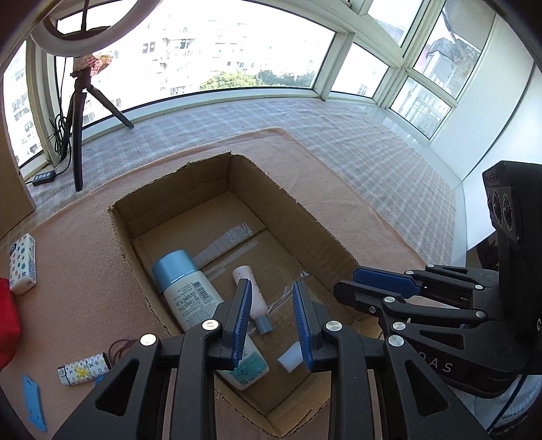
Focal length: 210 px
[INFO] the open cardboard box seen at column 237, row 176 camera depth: 254 mm
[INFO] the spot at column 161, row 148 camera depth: 308 mm
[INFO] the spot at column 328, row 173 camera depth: 377 mm
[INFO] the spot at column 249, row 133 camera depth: 390 mm
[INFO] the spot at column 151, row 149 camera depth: 301 mm
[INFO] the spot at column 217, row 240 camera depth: 233 mm
